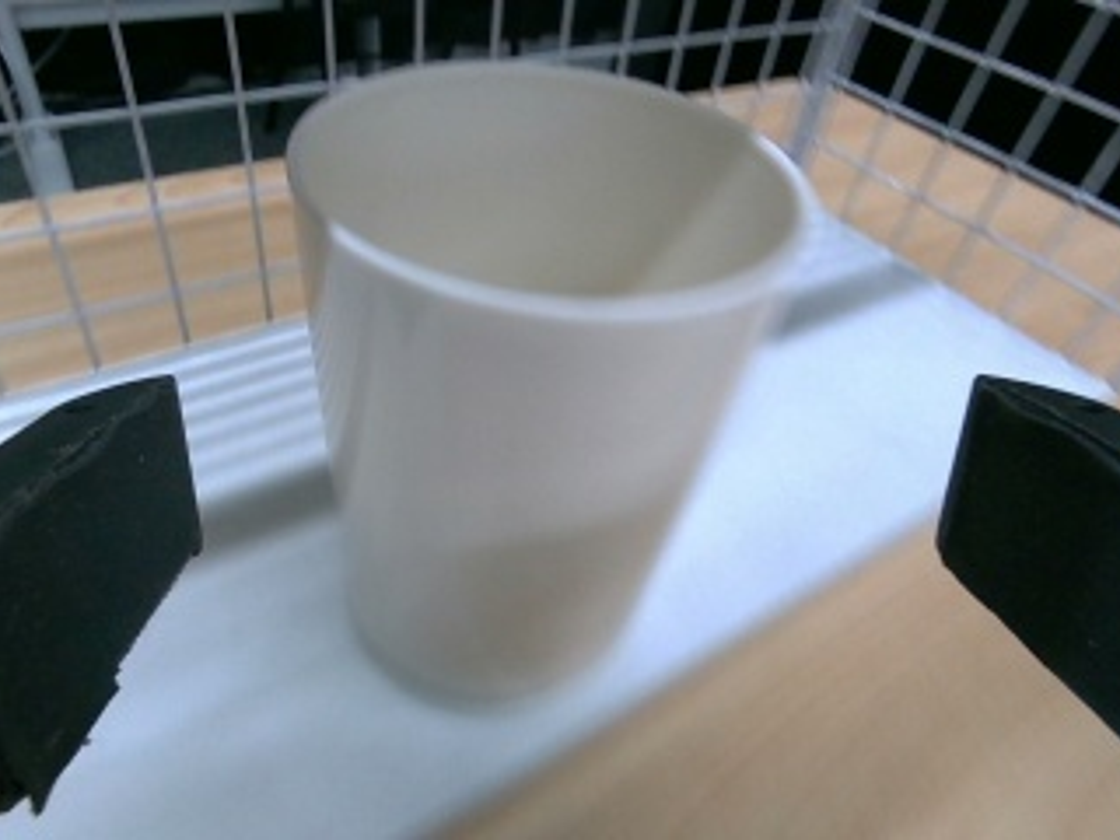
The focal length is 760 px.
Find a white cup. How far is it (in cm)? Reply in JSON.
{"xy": [533, 358], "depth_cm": 8.7}
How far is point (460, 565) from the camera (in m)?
0.121
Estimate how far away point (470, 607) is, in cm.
12.9
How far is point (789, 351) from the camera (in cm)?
25.4
